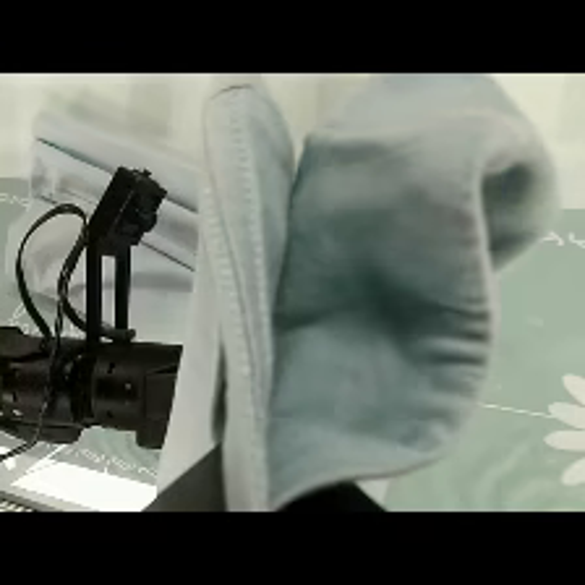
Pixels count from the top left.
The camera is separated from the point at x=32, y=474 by 24.2 inches.
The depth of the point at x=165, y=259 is 19.8 inches.
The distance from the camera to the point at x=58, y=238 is 21.4 inches.
